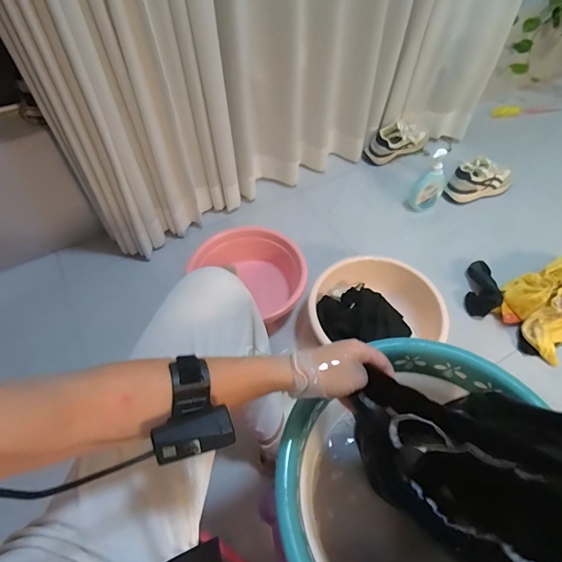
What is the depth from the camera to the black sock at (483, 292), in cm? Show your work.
Opposite edges: (481, 260), (481, 318)
True size parallel to the image plane ≈ 16.0 cm
Size in the image = 318 - 260 = 58 px
Focal length ≈ 370 px
Distance from the camera = focal length · true size / size in the image = 370 · 16.0 / 58 = 102.1 cm
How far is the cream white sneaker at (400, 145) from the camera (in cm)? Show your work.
Opposite edges: (364, 156), (426, 132)
True size parallel to the image plane ≈ 24.9 cm
Size in the image = √((426 - 364)² + (156 - 132)²) = 66 px
Distance from the camera = focal length · true size / size in the image = 370 · 24.9 / 66 = 139.6 cm
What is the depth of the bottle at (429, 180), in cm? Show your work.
Opposite edges: (447, 149), (409, 208)
True size parallel to the image plane ≈ 22.6 cm
Size in the image = √((447 - 409)² + (208 - 149)²) = 70 px
Distance from the camera = focal length · true size / size in the image = 370 · 22.6 / 70 = 119.5 cm
